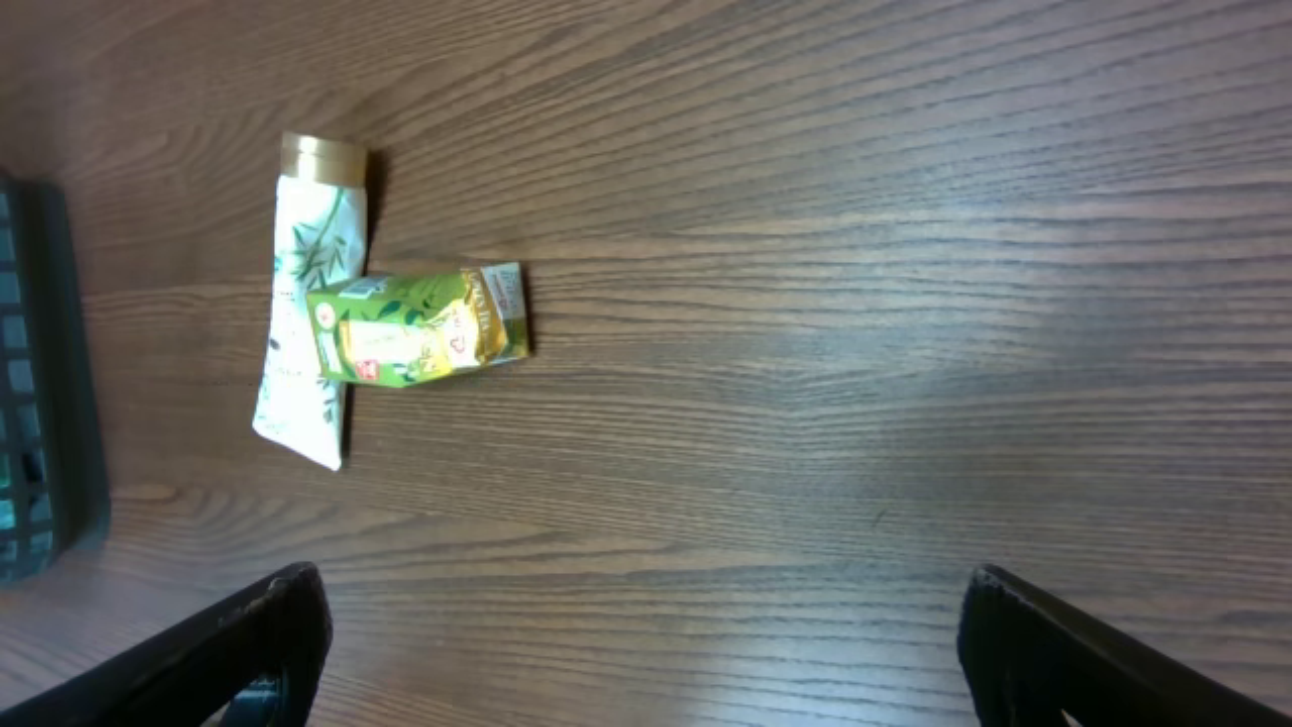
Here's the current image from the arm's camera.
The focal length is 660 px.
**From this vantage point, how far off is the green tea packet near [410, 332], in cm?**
35.4 cm.

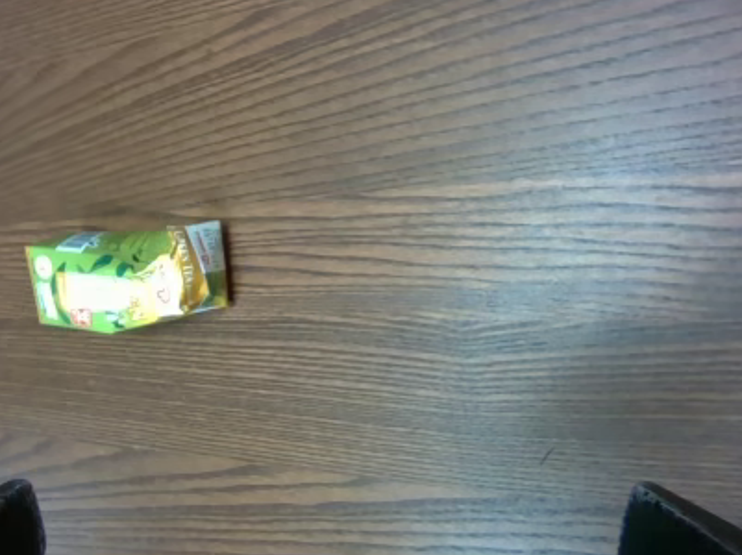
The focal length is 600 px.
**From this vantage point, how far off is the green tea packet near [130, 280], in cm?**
35.4 cm.

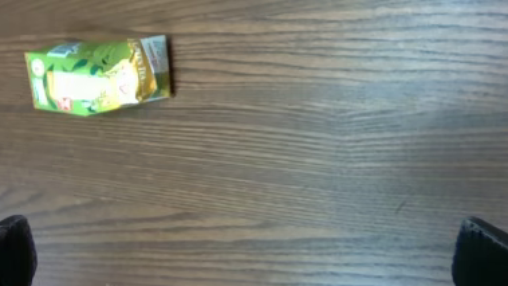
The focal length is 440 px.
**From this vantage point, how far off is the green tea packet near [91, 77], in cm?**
36.0 cm.

